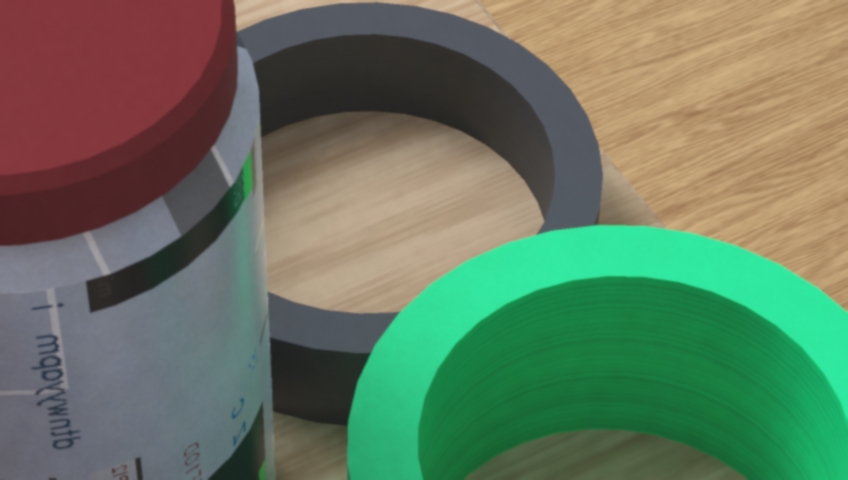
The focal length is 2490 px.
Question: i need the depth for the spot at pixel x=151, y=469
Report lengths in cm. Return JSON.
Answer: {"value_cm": 40.2}

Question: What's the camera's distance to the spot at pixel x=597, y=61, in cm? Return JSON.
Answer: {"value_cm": 183.3}

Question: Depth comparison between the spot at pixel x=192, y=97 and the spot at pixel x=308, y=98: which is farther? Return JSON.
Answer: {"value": "spot at pixel x=308, y=98"}

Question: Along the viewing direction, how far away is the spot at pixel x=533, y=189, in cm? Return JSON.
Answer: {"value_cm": 53.1}

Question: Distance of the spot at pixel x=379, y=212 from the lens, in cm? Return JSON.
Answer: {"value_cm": 52.9}

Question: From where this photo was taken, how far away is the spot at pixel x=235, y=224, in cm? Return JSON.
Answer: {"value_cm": 38.1}

